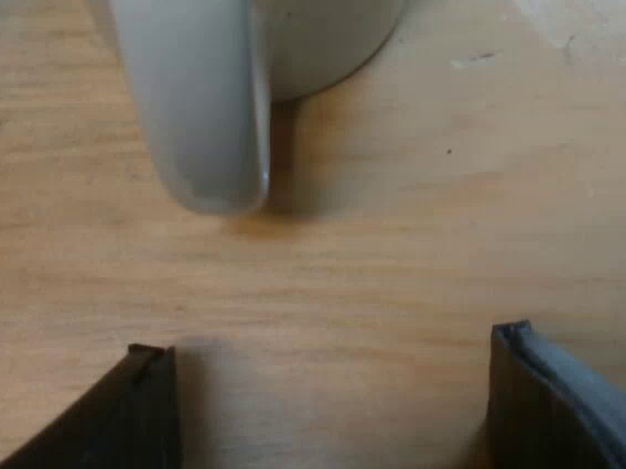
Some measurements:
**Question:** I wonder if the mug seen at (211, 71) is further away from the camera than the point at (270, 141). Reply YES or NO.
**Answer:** NO

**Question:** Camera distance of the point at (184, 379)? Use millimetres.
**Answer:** 131 millimetres

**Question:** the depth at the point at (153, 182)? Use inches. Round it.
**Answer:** 6 inches

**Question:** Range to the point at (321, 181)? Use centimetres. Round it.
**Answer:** 15 centimetres

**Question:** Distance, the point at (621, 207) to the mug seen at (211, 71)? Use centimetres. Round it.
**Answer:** 10 centimetres

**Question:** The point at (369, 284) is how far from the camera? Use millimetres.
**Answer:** 139 millimetres

